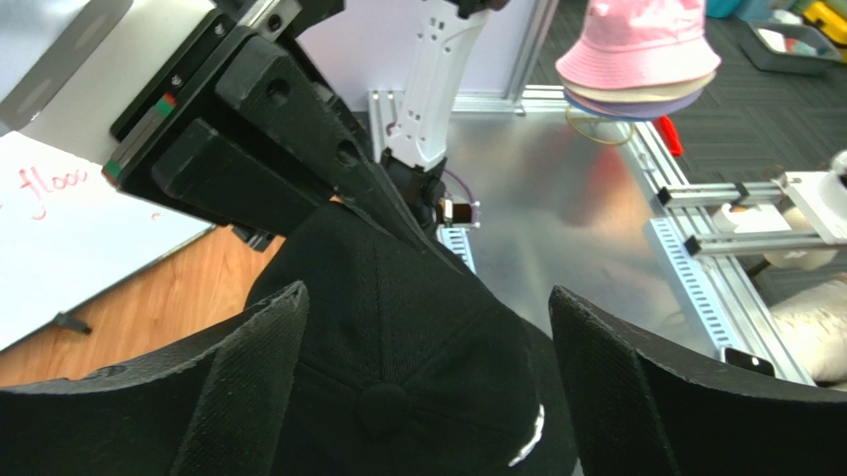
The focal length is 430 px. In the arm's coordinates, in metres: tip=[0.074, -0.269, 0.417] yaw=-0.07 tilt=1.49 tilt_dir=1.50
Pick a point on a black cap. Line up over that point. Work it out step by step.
Black cap: at (427, 394)
Where the gripper would land: (426, 300)
Error right in the picture ≈ 0.002 m
Error up in the picture ≈ -0.029 m
Picture right, in the arm's axes = (cos(yaw), sin(yaw)) = (cos(-0.07), sin(-0.07)) = (0.998, -0.070)
Picture up, in the arm's axes = (-sin(yaw), cos(yaw)) = (0.070, 0.998)
Move = error right × picture right + error up × picture up = 0.002 × (0.998, -0.070) + (-0.029) × (0.070, 0.998) = (0.000, -0.029) m
Target = tip + move = (0.074, -0.269) + (0.000, -0.029) = (0.074, -0.298) m
Length of the move = √(0.000² + (-0.029)²) = 0.029 m
Lined up before the move (within 0.02 m)? 0.029 ≥ 0.02, so no
